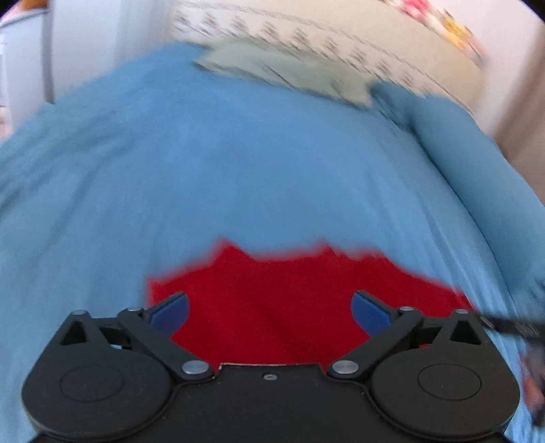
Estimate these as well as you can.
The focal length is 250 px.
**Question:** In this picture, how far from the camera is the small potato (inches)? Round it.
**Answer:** I don't see any small potato in this image.

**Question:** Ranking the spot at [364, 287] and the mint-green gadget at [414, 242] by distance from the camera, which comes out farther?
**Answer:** This image doesn't seem to have a mint-green gadget in it.

**Question:** At which pixel can you see the small red garment, and how far away, in inches?
**Answer:** [273, 293], 11 in

**Question:** At what distance from the camera does the grey-green cloth appear (inches)? Round it.
**Answer:** 32 in

**Question:** Between the blue bedsheet at [204, 170] and the spot at [318, 116], what's the distance (inches)? Round it.
**Answer:** 18 in

